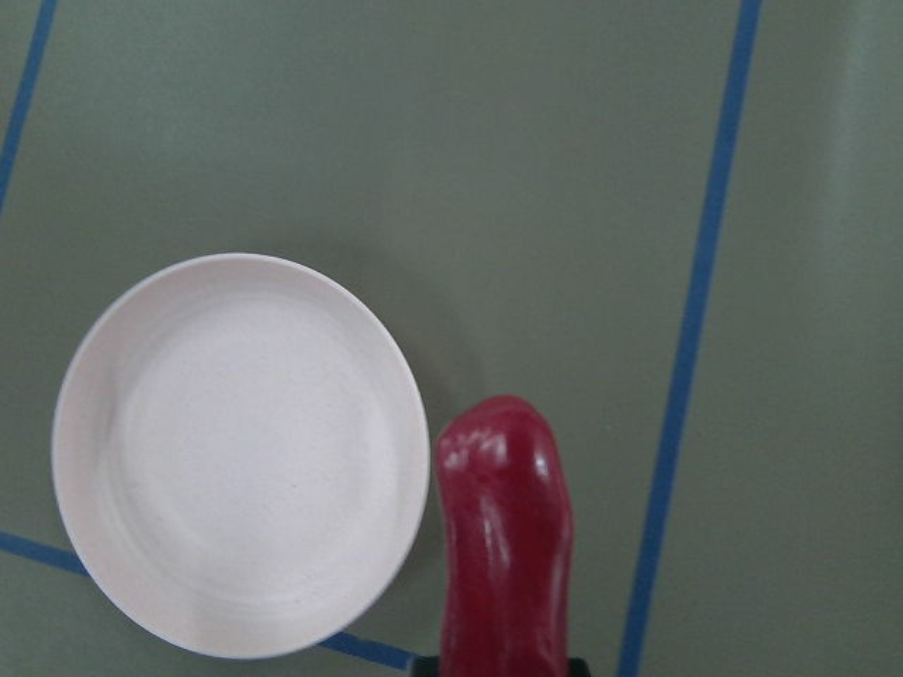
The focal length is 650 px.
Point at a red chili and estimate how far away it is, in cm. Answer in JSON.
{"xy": [505, 507], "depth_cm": 13.8}
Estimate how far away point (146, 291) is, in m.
0.338
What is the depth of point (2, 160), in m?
0.392
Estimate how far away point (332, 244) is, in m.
0.352
